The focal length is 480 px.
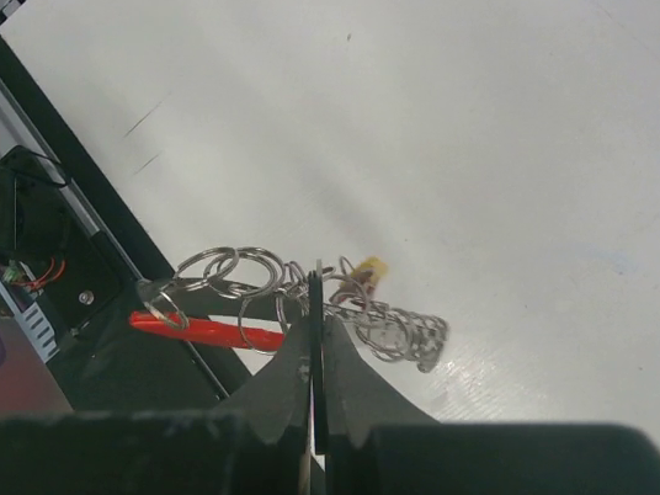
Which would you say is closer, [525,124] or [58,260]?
[525,124]

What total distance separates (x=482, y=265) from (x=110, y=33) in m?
0.447

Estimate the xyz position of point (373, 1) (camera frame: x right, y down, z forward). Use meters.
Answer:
(0.041, -0.233, 0.465)

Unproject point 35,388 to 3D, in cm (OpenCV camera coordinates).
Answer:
(-29.5, 14.1, 46.5)

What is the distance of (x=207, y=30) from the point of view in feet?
1.610

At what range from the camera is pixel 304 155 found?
454 millimetres

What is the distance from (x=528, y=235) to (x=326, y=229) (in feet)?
0.574

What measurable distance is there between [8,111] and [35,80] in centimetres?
4.4

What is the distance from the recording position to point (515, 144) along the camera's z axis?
424 mm

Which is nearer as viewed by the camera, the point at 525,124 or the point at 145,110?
the point at 525,124

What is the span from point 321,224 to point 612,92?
274mm

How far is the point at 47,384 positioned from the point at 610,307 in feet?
1.715

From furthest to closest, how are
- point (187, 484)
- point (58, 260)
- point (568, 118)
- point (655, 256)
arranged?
point (58, 260) > point (568, 118) > point (655, 256) > point (187, 484)

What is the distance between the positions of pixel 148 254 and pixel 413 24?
13.15 inches

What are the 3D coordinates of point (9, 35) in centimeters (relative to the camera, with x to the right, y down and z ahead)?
(-35.7, -23.6, 53.4)

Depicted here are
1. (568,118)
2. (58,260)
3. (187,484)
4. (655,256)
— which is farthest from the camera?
(58,260)

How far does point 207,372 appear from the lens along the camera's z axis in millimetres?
440

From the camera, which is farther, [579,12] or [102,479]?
[579,12]

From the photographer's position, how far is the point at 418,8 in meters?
0.456

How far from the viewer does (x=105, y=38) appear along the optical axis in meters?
0.512

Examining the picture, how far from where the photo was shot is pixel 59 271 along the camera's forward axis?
468 mm

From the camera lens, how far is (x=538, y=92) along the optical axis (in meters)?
0.427

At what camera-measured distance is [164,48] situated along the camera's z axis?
49.7 cm
